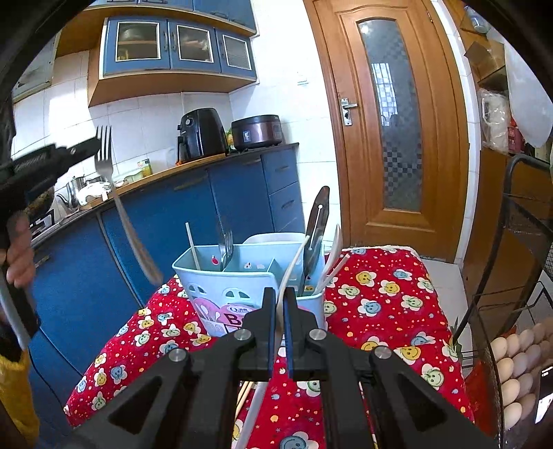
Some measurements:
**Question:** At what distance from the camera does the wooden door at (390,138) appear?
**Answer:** Around 102.6cm.

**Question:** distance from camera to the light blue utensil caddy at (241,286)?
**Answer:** Around 22.8cm.

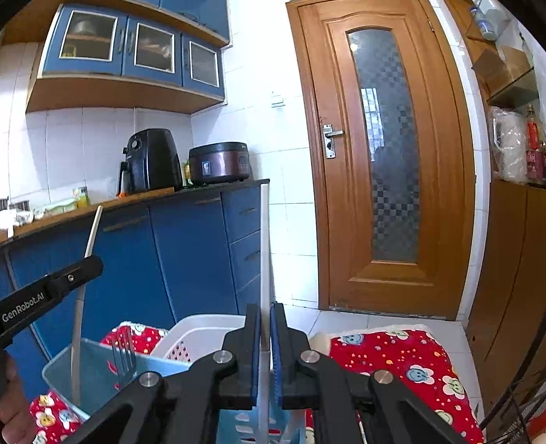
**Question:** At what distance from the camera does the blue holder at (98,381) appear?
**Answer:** Around 13.4cm.

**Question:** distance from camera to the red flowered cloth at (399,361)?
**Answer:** Around 24.0cm.

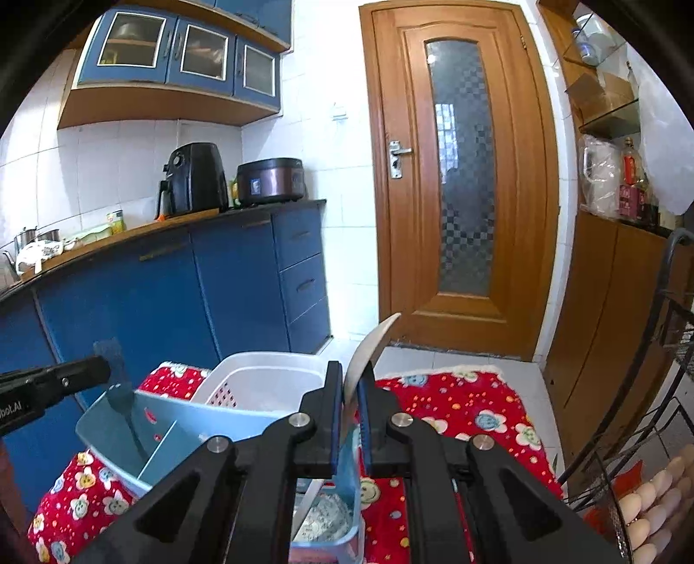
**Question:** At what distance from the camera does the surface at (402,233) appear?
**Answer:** Around 120.1cm.

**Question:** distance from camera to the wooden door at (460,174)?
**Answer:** Around 100.2cm.

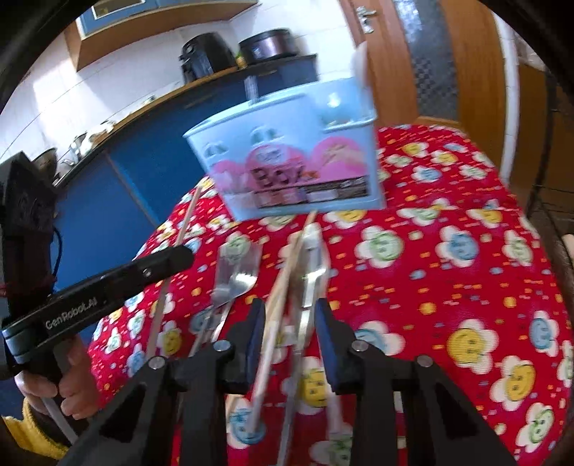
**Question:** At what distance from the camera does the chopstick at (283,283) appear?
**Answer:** Around 17.8cm.

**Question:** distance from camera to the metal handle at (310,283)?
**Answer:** Around 17.5cm.

